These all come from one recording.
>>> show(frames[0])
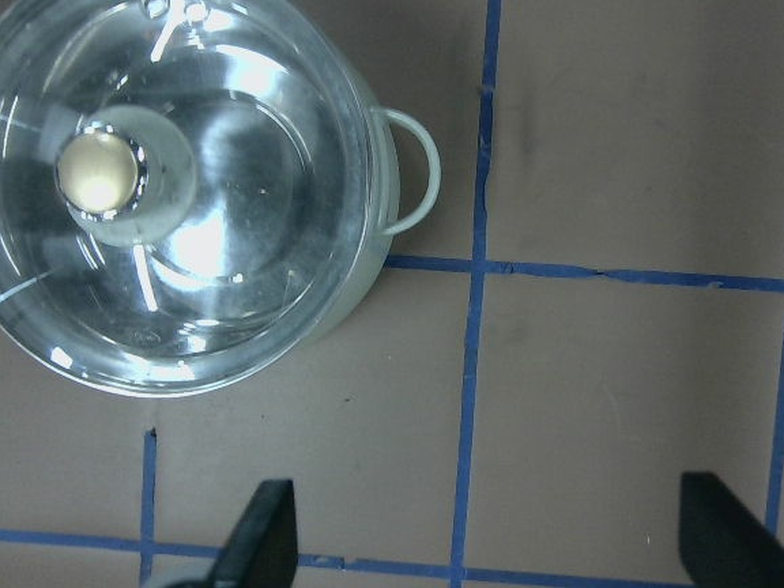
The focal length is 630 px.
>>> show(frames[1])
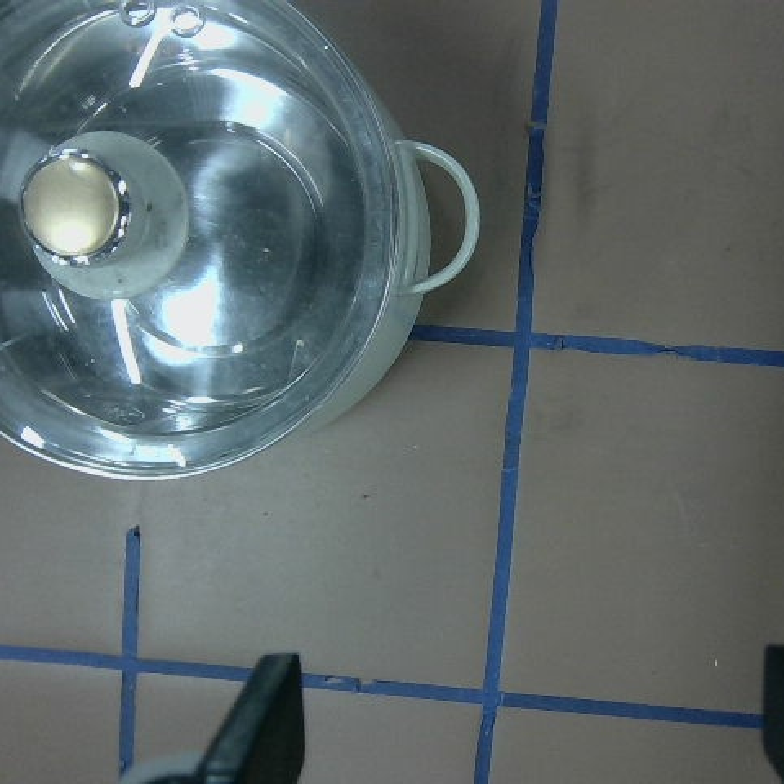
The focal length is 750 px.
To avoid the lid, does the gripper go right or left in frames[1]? right
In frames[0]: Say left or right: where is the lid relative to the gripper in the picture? left
